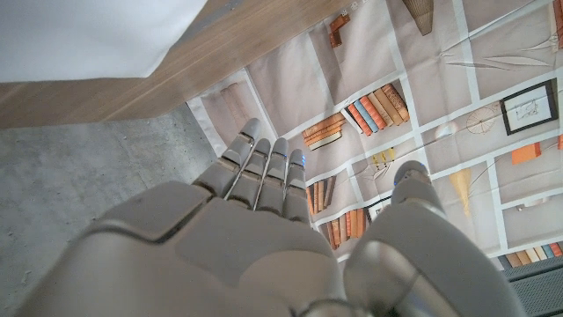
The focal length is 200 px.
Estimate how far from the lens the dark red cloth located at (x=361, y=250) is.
Dark red cloth not found.
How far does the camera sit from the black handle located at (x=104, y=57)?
Black handle not visible.
Where in the image can you see any cloth?
(x=79, y=35)
